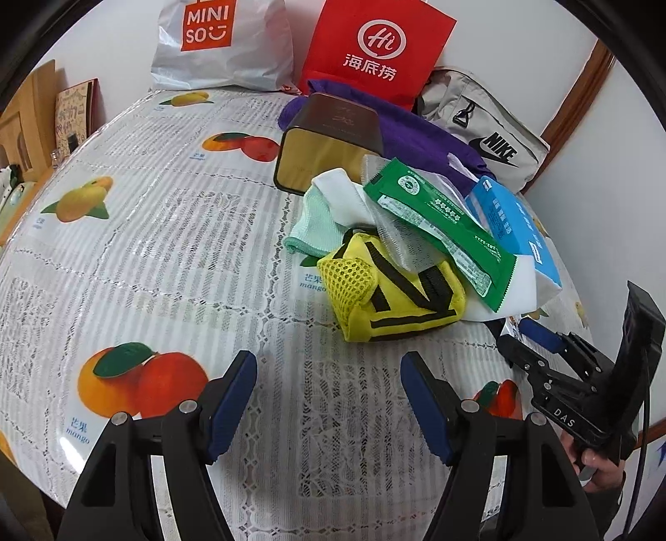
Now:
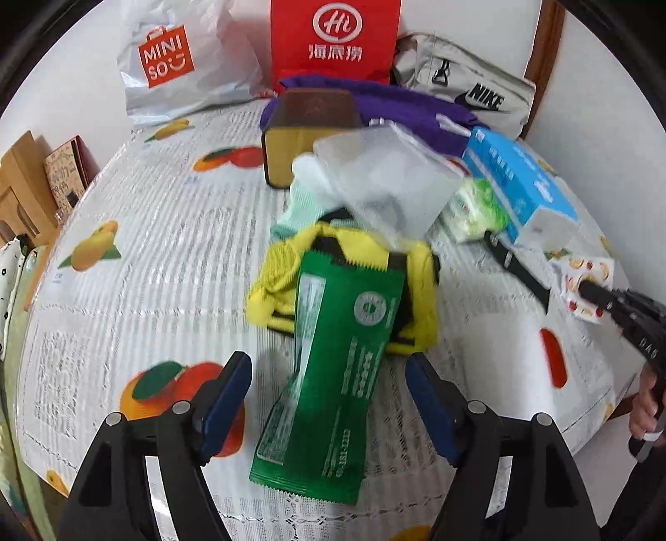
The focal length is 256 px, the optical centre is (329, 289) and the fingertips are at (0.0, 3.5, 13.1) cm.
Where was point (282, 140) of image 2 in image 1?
[302, 142]
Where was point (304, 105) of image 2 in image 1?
[332, 112]
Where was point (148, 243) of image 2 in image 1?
[140, 210]
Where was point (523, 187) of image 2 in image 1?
[518, 243]
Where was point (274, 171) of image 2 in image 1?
[284, 170]
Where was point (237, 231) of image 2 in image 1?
[234, 221]
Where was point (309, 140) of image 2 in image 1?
[333, 151]
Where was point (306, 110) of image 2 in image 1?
[332, 118]
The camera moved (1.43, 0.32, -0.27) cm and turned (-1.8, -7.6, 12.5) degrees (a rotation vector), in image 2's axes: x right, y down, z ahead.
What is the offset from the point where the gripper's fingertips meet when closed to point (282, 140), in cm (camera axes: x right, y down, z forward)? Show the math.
Match in image 1: (302, 142)
Lens distortion: noticeable, but triangulation still works here
With the camera's turn undone = (302, 142) rotated by (1.8, 7.6, -12.5) degrees = (303, 139)
Parallax in x = 303 - 282 = 21 px
Pixels from centre = 303 - 329 = -26 px
Depth = (focal length · move right - pixels from centre · move ahead) / parallax = (256 · 1.43 - (-26) · (-0.27)) / 21 = (366.08 - 7.02) / 21 = 359.06 / 21 = 17.1 cm
Right of the camera ≈ -3.6 cm
Down from the camera ≈ -11.4 cm
Offset = (right, down, depth) - fingertips = (-3.6, -11.4, 17.1) - (0.0, 3.5, 13.1) = (-3.6, -14.9, 4.0) cm
Between the fingers? no
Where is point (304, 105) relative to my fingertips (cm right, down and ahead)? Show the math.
Match in image 1: (332, 112)
Lens distortion: too large to triangulate
Depth ≈ 18.4 cm
Right of the camera ≈ -2.2 cm
Down from the camera ≈ -16.4 cm
Offset = (right, down, depth) - fingertips = (-2.2, -16.4, 18.4) - (0.0, 3.5, 13.1) = (-2.2, -19.9, 5.3) cm
Between the fingers? no
